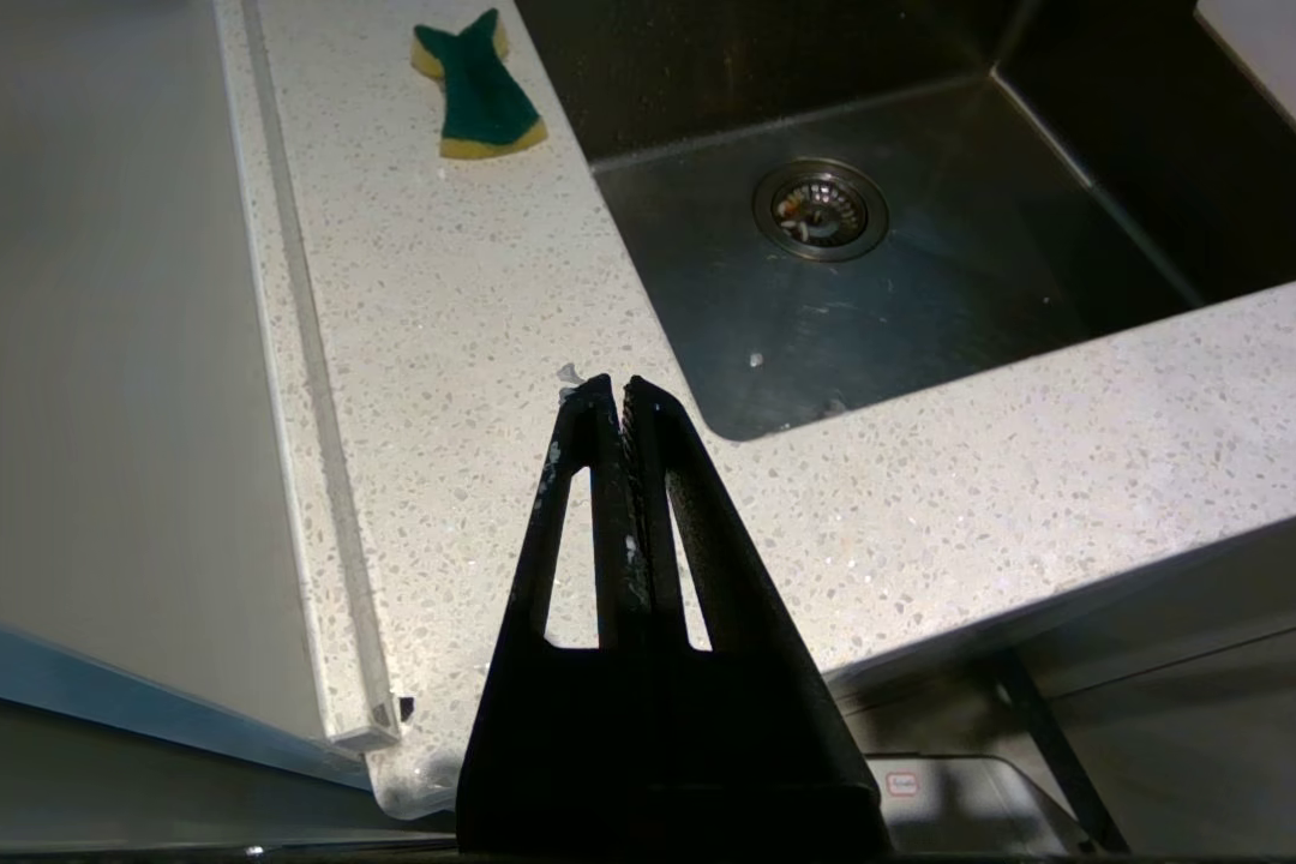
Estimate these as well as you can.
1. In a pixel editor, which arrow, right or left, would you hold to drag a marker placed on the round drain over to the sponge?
left
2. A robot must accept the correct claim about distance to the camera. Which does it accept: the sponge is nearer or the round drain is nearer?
the sponge is nearer
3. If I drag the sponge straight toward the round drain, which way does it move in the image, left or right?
right
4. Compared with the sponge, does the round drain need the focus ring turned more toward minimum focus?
no
